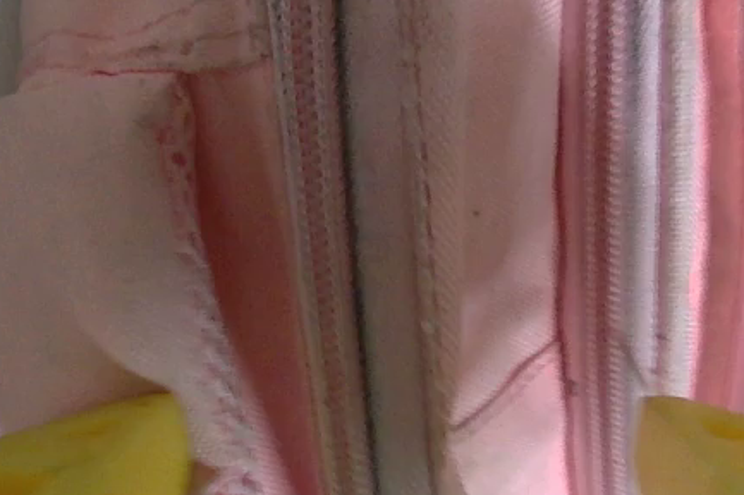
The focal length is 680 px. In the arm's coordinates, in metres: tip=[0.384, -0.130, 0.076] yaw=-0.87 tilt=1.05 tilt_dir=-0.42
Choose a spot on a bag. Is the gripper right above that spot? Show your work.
Bag: at (574, 52)
Where the gripper would land: (407, 428)
Error right in the image ≈ 0.020 m
Error up in the image ≈ 0.052 m
Image right, in the arm's axes = (cos(yaw), sin(yaw)) = (cos(-0.87), sin(-0.87)) = (0.645, -0.764)
Image up, in the arm's axes = (-sin(yaw), cos(yaw)) = (0.764, 0.645)
Move = error right × image right + error up × image up = 0.020 × (0.645, -0.764) + 0.052 × (0.764, 0.645) = (0.053, 0.018) m
Target = tip + move = (0.384, -0.130) + (0.053, 0.018) = (0.437, -0.112) m
Length of the move = √(0.053² + 0.018²) = 0.056 m
Lined up (within 0.02 m)? 0.056 ≥ 0.02, so no
